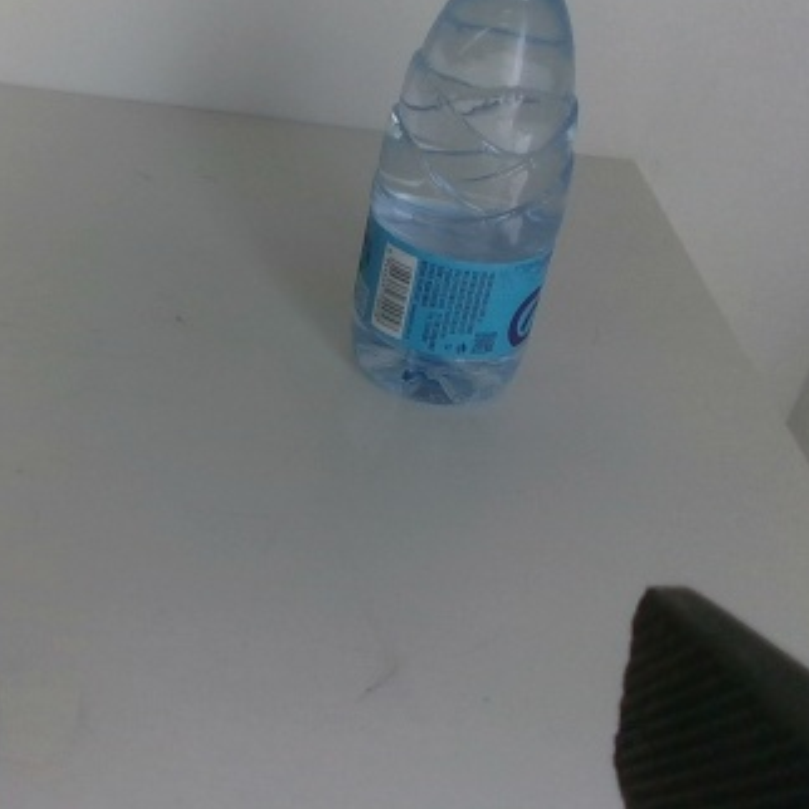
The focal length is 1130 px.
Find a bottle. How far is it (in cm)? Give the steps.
Position in the image: (473, 169)
Endpoints: (387, 132), (571, 173)
Span in pixels = sqrt((571 - 387)^2 + (173 - 132)^2) = 189 px
Real span ≈ 6.2 cm
Distance = focal length * real span / span in pixels = 1130 * 6.2 / 189 = 37.1 cm
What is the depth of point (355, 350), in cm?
44.8
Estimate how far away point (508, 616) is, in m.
0.334
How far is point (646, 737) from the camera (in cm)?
11.2
